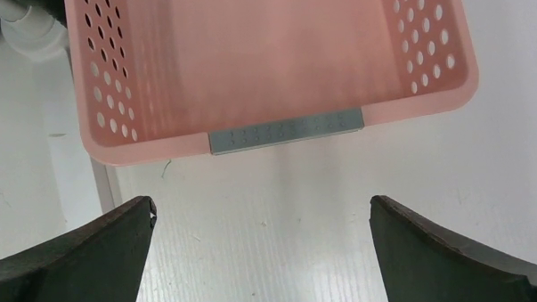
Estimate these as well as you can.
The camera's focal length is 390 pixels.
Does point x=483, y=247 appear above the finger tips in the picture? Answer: no
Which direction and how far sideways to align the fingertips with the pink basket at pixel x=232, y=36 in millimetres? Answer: 22 mm left
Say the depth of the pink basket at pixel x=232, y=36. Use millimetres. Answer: 289 mm
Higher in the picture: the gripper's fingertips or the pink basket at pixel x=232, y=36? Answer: the pink basket at pixel x=232, y=36
